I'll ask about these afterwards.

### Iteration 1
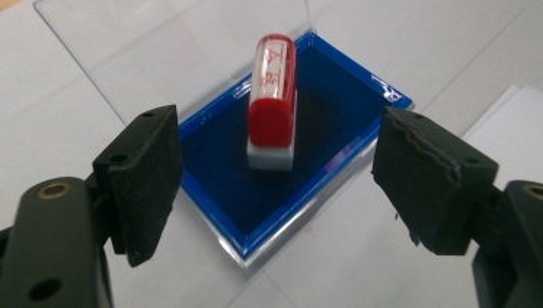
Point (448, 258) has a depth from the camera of sixteen centimetres.
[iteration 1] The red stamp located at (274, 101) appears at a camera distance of thirteen centimetres.
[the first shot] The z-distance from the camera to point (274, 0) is twenty-six centimetres.

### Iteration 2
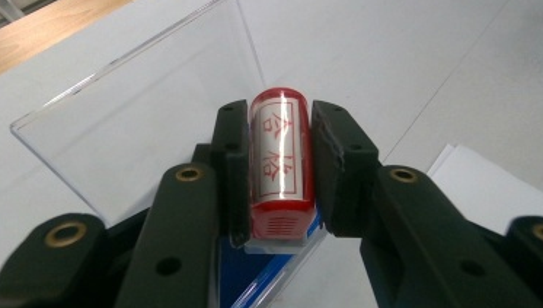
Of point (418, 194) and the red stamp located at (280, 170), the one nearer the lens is point (418, 194).

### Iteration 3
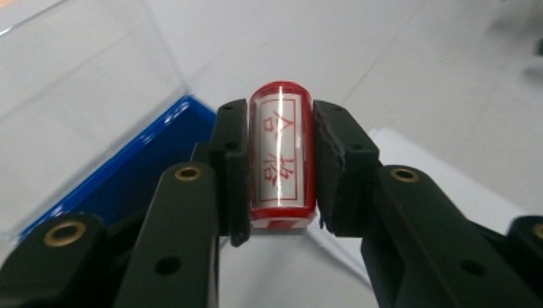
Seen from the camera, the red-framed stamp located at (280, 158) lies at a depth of ten centimetres.
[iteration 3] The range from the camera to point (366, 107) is twenty-five centimetres.
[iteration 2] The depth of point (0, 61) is thirty-one centimetres.
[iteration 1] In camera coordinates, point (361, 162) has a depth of nineteen centimetres.
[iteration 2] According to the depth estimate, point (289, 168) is ten centimetres from the camera.
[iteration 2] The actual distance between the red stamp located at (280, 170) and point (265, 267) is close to ten centimetres.
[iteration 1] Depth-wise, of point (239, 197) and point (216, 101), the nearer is point (239, 197).
